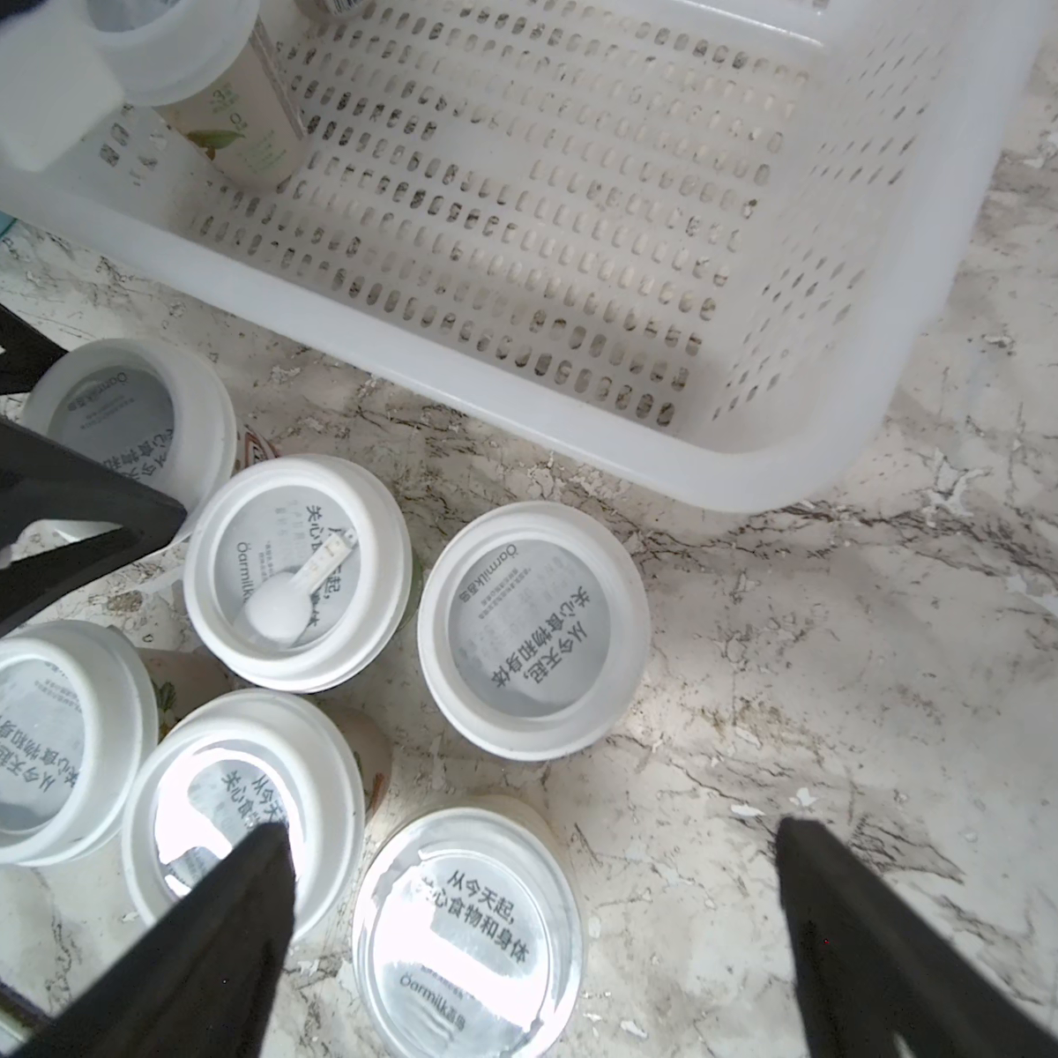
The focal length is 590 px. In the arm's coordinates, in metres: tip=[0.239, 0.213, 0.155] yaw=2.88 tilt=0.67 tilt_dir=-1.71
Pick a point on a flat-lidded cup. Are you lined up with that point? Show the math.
Flat-lidded cup: pixel (467, 934)
Where the gripper would land, going straight down: (549, 772)
Error right in the image ≈ -0.025 m
Error up in the image ≈ -0.046 m
Image right, in the arm's axes = (cos(yaw), sin(yaw)) = (cos(2.88), sin(2.88)) = (-0.966, 0.259)
Image up, in the arm's axes = (-sin(yaw), cos(yaw)) = (-0.259, -0.966)
Move = error right × image right + error up × image up = -0.025 × (-0.966, 0.259) + (-0.046) × (-0.259, -0.966) = (0.036, 0.038) m
Target = tip + move = (0.239, 0.213) + (0.036, 0.038) = (0.275, 0.251) m
Distance to move = √(0.036² + 0.038²) = 0.052 m
Lined up (within 0.02 m)? 0.052 ≥ 0.02, so no
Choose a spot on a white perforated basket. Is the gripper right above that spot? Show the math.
White perforated basket: pixel (860, 365)
Where the gripper would land, going straight down: (549, 772)
Error right in the image ≈ 0.079 m
Error up in the image ≈ 0.097 m
Image right, in the arm's axes = (cos(yaw), sin(yaw)) = (cos(2.88), sin(2.88)) = (-0.966, 0.259)
Image up, in the arm's axes = (-sin(yaw), cos(yaw)) = (-0.259, -0.966)
Move = error right × image right + error up × image up = 0.079 × (-0.966, 0.259) + 0.097 × (-0.259, -0.966) = (-0.101, -0.073) m
Target = tip + move = (0.239, 0.213) + (-0.101, -0.073) = (0.138, 0.140) m
Distance to move = √((-0.101)² + (-0.073)²) = 0.125 m
Lined up (within 0.02 m)? 0.125 ≥ 0.02, so no
